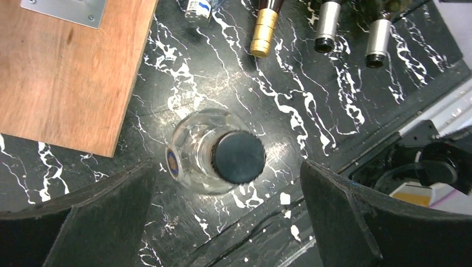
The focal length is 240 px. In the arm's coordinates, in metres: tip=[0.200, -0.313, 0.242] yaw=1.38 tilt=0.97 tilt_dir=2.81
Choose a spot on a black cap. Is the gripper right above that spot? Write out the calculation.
Black cap: at (238, 153)
Going straight down, the gripper lands at: (227, 164)
Offset right in the image: about 0.000 m
Offset up in the image: about 0.007 m
Image right, in the arm's axes = (cos(yaw), sin(yaw)) = (cos(1.38), sin(1.38)) = (0.190, 0.982)
Image up, in the arm's axes = (-sin(yaw), cos(yaw)) = (-0.982, 0.190)
Move = offset right * image right + offset up * image up = 0.000 * (0.190, 0.982) + 0.007 * (-0.982, 0.190) = (-0.007, 0.001) m
Target = tip + move = (0.200, -0.313) + (-0.007, 0.001) = (0.193, -0.312) m
Length of the move = sqrt((-0.007)^2 + 0.001^2) = 0.007 m
Lined up (within 0.02 m)? 0.007 < 0.02, so yes
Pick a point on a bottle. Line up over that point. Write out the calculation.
Bottle: at (261, 44)
Going straight down, the gripper lands at: (227, 164)
Offset right in the image: about 0.081 m
Offset up in the image: about 0.163 m
Image right, in the arm's axes = (cos(yaw), sin(yaw)) = (cos(1.38), sin(1.38)) = (0.190, 0.982)
Image up, in the arm's axes = (-sin(yaw), cos(yaw)) = (-0.982, 0.190)
Move = offset right * image right + offset up * image up = 0.081 * (0.190, 0.982) + 0.163 * (-0.982, 0.190) = (-0.145, 0.111) m
Target = tip + move = (0.200, -0.313) + (-0.145, 0.111) = (0.055, -0.202) m
Length of the move = sqrt((-0.145)^2 + 0.111^2) = 0.183 m
Lined up before moving (within 0.02 m)? 0.183 >= 0.02, so no
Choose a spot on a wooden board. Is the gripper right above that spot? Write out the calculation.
Wooden board: at (69, 63)
Going straight down, the gripper lands at: (227, 164)
Offset right in the image: about -0.182 m
Offset up in the image: about 0.132 m
Image right, in the arm's axes = (cos(yaw), sin(yaw)) = (cos(1.38), sin(1.38)) = (0.190, 0.982)
Image up, in the arm's axes = (-sin(yaw), cos(yaw)) = (-0.982, 0.190)
Move = offset right * image right + offset up * image up = -0.182 * (0.190, 0.982) + 0.132 * (-0.982, 0.190) = (-0.164, -0.154) m
Target = tip + move = (0.200, -0.313) + (-0.164, -0.154) = (0.036, -0.467) m
Length of the move = sqrt((-0.164)^2 + (-0.154)^2) = 0.225 m
Lined up (within 0.02 m)? 0.225 >= 0.02, so no
